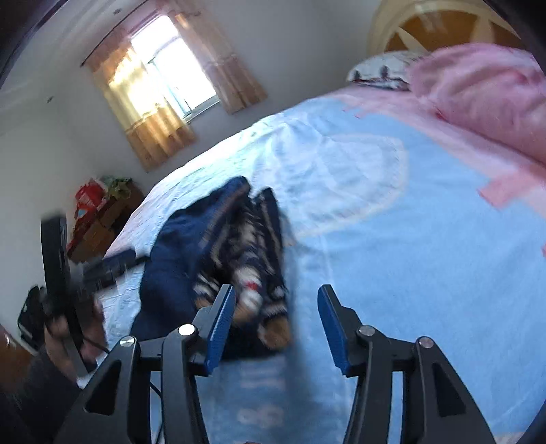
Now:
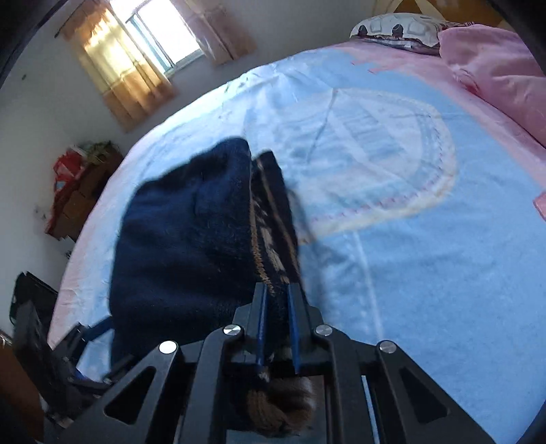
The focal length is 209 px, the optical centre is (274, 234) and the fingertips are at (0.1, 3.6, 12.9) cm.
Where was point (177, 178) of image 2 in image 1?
[200, 207]
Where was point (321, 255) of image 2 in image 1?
[299, 251]
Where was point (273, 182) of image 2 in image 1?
[270, 208]
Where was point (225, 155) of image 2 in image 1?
[227, 186]
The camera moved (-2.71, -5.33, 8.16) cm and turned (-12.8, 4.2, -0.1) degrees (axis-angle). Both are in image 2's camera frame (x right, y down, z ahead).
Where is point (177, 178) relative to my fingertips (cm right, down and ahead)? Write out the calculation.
In image 1: (200, 207)
Lens distortion: too large to triangulate
Depth ≈ 20.7 cm
Right of the camera ≈ -10.7 cm
Down from the camera ≈ -6.2 cm
From the fingertips = (right, down, depth) - fingertips = (-10.7, -6.2, 20.7) - (0.1, 3.6, 12.9) = (-10.8, -9.8, 7.8) cm
Between the fingers? no
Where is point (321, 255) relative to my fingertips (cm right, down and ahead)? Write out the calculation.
In image 1: (299, 251)
Lens distortion: small
Corrected for the turn = (299, 251) rotated by (12.8, -4.2, 0.1) degrees = (284, 204)
Disparity in y = 204 - 255 = -51 px
Pixels from centre = 204 - 234 = -30 px
Depth = (focal length * move down - pixels from centre * move ahead) / disparity = (209 * (-5.33) - (-30) * 8.16) / (-51) = (-1113.97 - (-244.8)) / (-51) = -869.17 / (-51) = 17.0 cm
Right of the camera = (x - centre x) * depth / focal length = (321 - 274) * 17.0 / 209 = 3.8 cm
Down from the camera = (y - centre y) * depth / focal length = (255 - 234) * 17.0 / 209 = 1.7 cm
From the fingertips = (right, down, depth) - fingertips = (3.8, 1.7, 17.0) - (0.1, 3.6, 12.9) = (3.7, -1.9, 4.1) cm
Between the fingers? no
